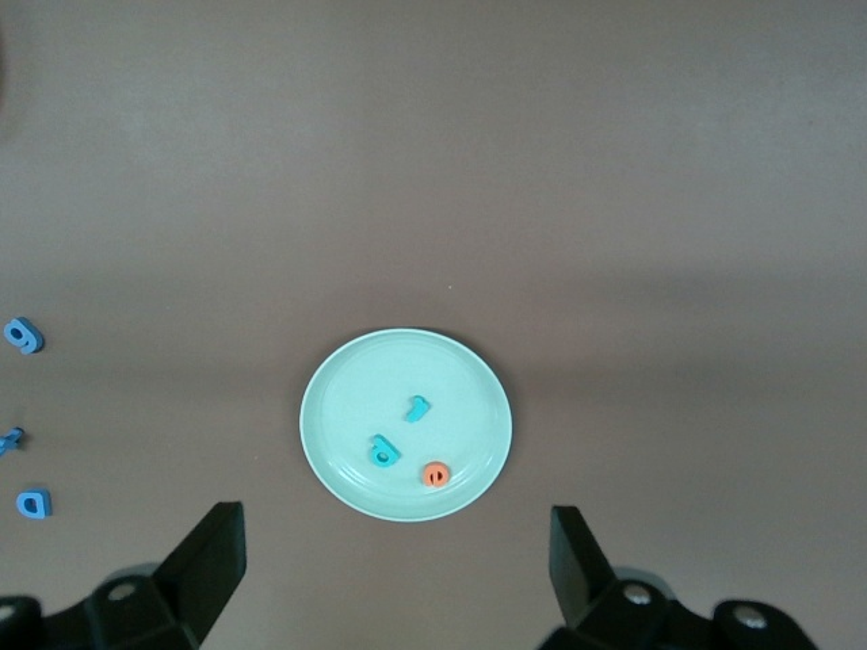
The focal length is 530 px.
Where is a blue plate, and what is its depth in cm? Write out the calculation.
Location: (411, 389)
Opposite edges: (300, 425), (511, 425)
Apparent span = 511 − 300 = 211 px
Actual span ≈ 19.8 cm
Distance from the camera = focal length × actual span / apparent span = 530 × 19.8 / 211 = 49.7 cm
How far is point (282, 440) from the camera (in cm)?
52.5
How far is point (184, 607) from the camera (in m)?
0.115
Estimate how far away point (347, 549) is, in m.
0.557
